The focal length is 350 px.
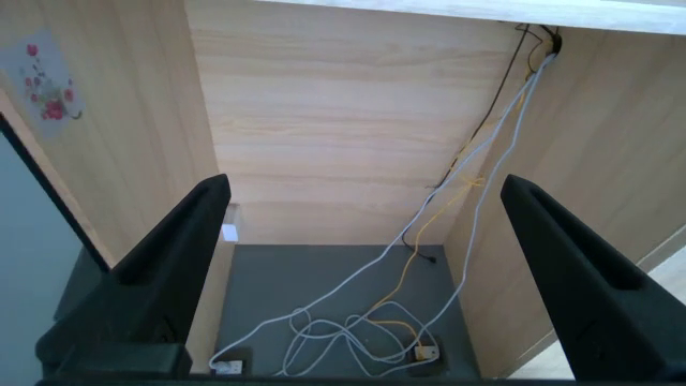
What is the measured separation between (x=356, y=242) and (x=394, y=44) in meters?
0.650

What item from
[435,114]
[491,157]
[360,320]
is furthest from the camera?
[360,320]

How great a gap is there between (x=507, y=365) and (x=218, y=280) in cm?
75.7

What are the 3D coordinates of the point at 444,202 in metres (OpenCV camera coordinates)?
(0.292, -0.004, 1.074)

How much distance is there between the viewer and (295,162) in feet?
3.023

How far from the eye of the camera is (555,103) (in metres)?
0.721

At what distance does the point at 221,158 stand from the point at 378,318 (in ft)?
2.039

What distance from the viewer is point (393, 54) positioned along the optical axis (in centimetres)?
73.6

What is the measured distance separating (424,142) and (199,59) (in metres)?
0.543

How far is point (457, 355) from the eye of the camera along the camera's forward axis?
1.013 m

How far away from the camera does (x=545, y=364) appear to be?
2.674 feet

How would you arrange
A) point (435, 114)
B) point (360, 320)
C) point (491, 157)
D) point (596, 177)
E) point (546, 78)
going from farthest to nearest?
point (360, 320) > point (491, 157) > point (435, 114) > point (546, 78) > point (596, 177)

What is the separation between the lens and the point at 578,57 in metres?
0.671

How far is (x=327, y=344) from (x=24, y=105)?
869mm

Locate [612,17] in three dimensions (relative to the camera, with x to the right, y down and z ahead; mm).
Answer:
(176, -123, 240)

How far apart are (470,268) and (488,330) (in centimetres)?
17.3

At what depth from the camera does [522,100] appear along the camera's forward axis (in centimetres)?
79.5

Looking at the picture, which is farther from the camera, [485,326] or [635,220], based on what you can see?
[485,326]

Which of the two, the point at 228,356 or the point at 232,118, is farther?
the point at 228,356

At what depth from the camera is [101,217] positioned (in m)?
0.402

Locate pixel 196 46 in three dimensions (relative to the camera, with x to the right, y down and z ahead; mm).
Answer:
(-287, -302, 688)

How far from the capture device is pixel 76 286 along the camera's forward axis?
1.043 metres
